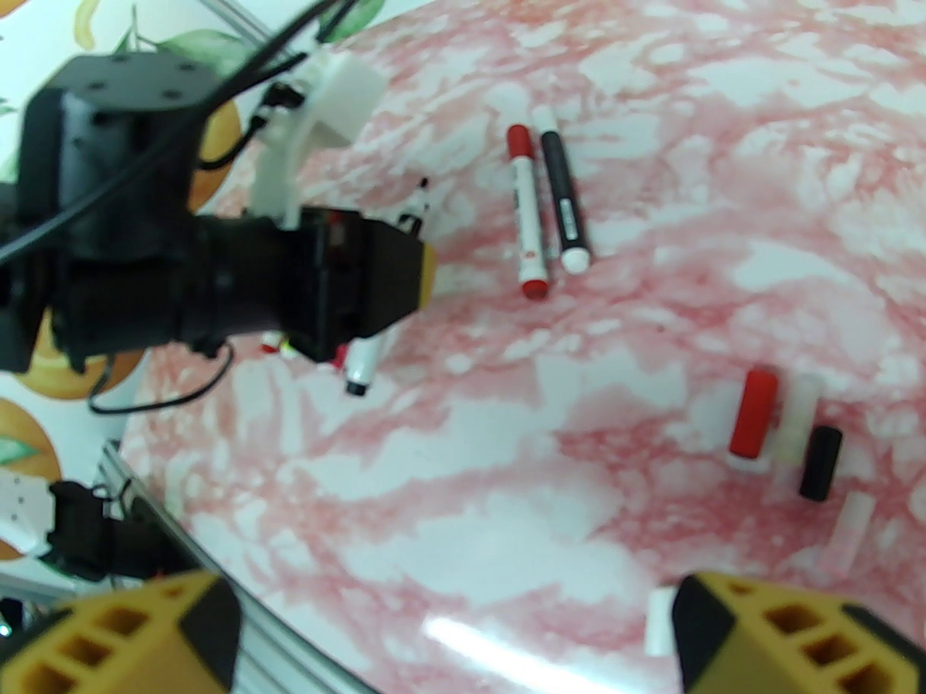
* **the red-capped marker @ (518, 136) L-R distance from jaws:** 4.1 centimetres to the right
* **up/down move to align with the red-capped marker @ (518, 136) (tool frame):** 7.8 centimetres up
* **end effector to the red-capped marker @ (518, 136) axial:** 30.8 centimetres
